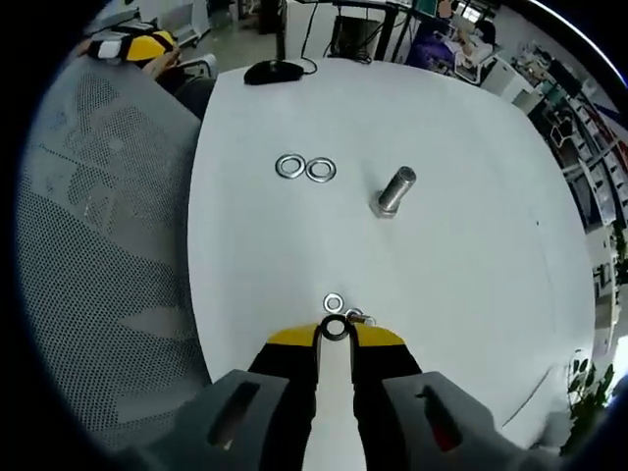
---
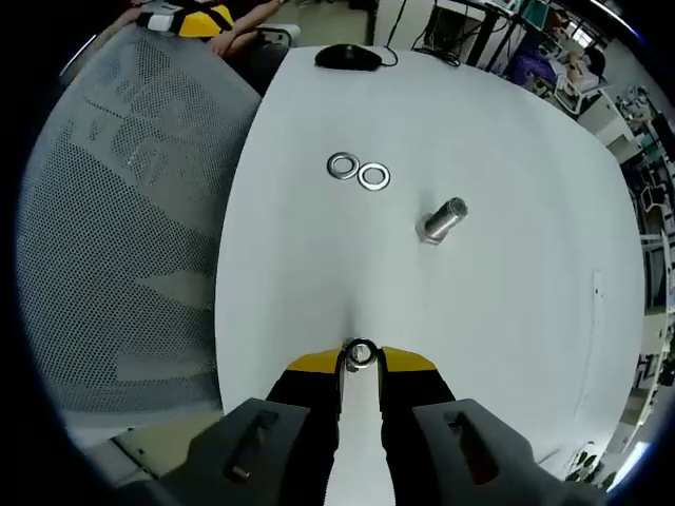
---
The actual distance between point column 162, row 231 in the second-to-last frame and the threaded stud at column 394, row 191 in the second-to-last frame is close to 27 centimetres.
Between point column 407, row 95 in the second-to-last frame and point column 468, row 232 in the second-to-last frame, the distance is 29 centimetres.
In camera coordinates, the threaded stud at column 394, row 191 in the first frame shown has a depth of 18 centimetres.
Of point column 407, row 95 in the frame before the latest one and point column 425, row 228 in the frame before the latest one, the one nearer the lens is point column 425, row 228 in the frame before the latest one.
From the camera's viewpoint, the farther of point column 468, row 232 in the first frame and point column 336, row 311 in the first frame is point column 468, row 232 in the first frame.
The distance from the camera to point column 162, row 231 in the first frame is 19 centimetres.
